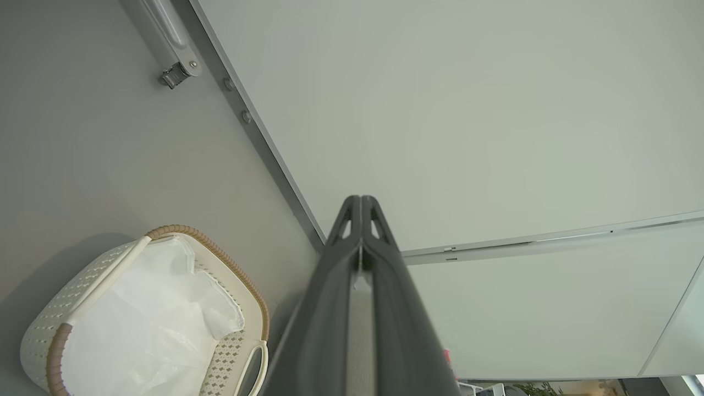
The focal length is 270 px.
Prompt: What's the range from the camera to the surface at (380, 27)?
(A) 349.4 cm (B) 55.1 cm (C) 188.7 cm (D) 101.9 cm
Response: B

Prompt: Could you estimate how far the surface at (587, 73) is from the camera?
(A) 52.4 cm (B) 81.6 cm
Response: A

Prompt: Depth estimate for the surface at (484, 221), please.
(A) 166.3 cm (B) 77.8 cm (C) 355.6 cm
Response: B

